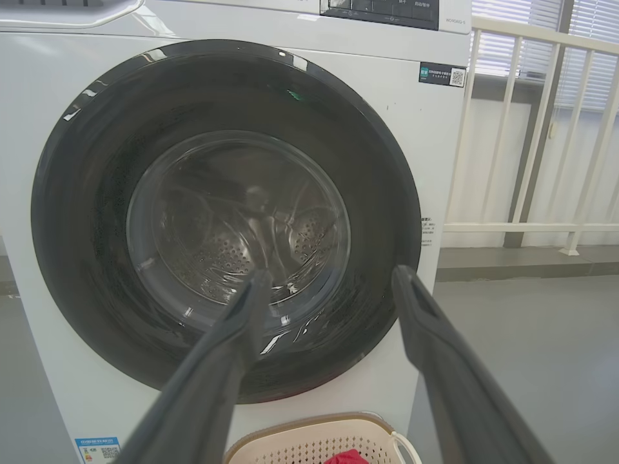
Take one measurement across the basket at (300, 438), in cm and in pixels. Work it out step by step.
Actual size ≈ 25.4 cm
Opposite edges: (242, 438), (405, 438)
Size in the image = 405 − 242 = 163 px
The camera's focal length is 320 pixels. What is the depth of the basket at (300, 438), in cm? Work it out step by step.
Distance from the camera = focal length × actual size ÷ size in the image = 320 × 25.4 ÷ 163 = 49.9 cm
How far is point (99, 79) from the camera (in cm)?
30.9
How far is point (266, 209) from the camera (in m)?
0.446
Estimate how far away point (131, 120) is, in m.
0.328
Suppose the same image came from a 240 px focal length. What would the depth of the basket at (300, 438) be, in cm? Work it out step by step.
Distance from the camera = focal length × actual size ÷ size in the image = 240 × 25.4 ÷ 163 = 37.4 cm
